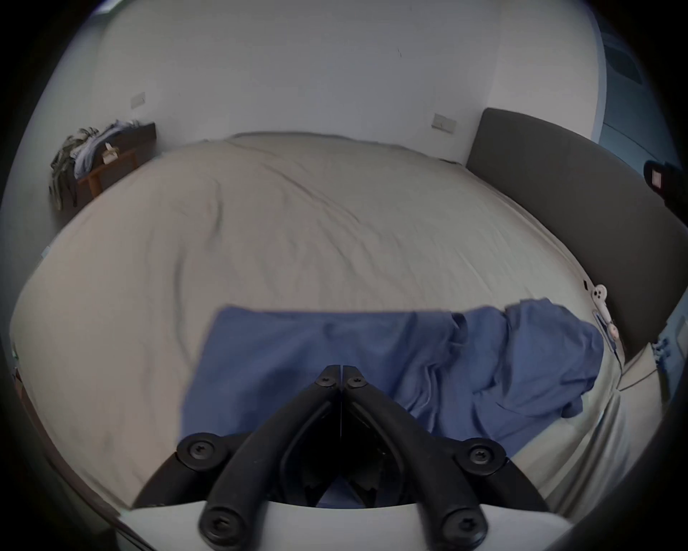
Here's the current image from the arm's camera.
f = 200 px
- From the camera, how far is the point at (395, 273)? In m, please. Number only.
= 0.248
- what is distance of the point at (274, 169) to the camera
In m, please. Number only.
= 0.471
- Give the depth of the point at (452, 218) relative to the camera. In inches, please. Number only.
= 16.2
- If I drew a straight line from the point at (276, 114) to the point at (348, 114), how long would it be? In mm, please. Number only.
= 435
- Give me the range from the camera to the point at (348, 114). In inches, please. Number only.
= 38.2
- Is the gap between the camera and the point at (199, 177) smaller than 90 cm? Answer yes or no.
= yes
